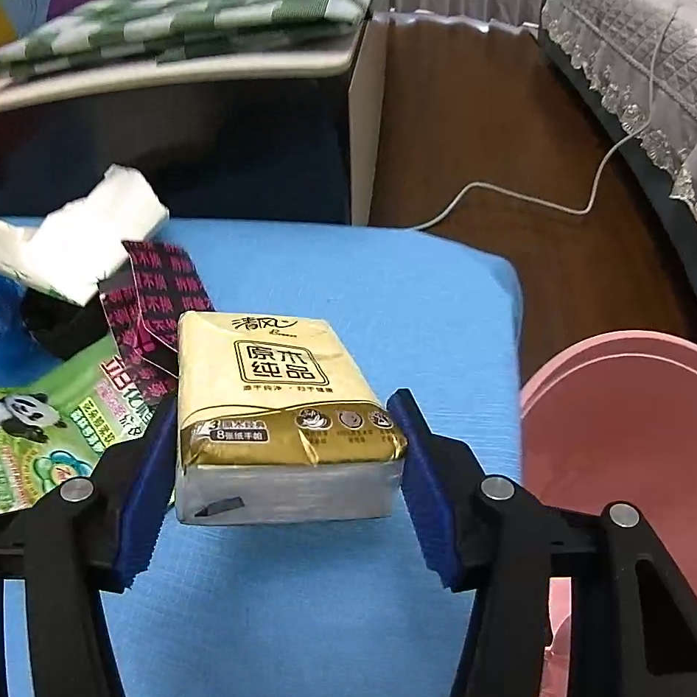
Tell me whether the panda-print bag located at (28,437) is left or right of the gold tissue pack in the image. left
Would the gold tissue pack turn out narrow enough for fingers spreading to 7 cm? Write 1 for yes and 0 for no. 1
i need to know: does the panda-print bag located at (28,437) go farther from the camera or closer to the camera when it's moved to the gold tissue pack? closer
